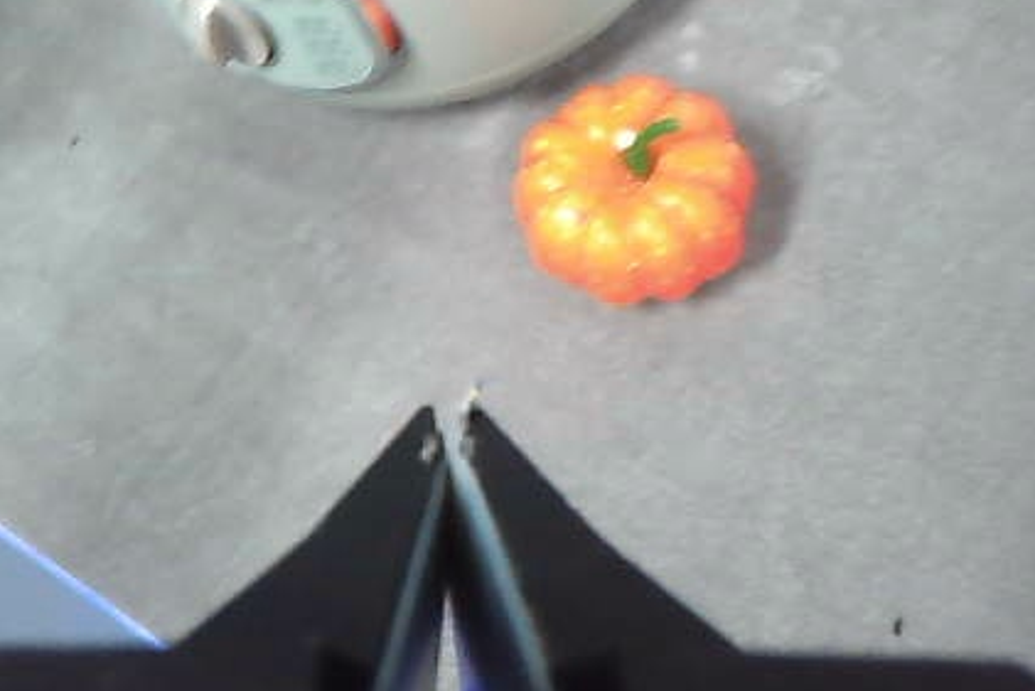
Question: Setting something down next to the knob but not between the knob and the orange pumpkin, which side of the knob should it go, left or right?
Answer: left

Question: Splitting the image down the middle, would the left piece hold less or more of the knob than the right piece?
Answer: more

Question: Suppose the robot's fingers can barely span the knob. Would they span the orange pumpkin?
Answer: no

